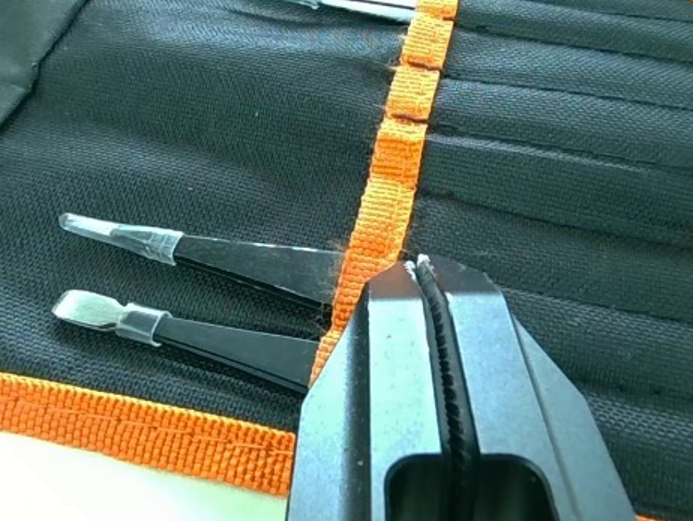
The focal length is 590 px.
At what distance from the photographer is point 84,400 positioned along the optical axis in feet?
0.33

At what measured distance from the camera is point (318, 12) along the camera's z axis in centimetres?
14.5

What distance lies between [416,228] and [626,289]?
1.62 inches

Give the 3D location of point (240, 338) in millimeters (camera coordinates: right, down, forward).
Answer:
(-19, 14, 104)

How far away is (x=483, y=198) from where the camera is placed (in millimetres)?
116

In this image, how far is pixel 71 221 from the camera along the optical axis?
114mm

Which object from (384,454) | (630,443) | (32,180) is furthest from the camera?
(32,180)

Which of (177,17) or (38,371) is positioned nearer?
(38,371)

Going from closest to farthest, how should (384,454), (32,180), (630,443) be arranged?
(384,454), (630,443), (32,180)

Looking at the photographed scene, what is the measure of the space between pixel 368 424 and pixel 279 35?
10.8cm

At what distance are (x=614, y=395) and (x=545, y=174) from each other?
1.72 inches

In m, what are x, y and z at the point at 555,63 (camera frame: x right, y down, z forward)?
(0.050, -0.047, 0.135)

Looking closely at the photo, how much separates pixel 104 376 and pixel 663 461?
0.310 ft

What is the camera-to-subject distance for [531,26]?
0.14 m

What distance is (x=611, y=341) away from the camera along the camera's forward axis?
10.1 cm

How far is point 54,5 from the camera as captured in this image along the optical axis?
0.478ft

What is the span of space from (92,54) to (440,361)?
115 millimetres

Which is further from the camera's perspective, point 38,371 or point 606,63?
point 606,63

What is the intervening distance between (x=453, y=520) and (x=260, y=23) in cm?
12.3

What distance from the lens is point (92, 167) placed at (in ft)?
0.40

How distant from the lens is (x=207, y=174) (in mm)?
122

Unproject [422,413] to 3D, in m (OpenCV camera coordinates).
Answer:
(0.008, 0.016, 0.062)
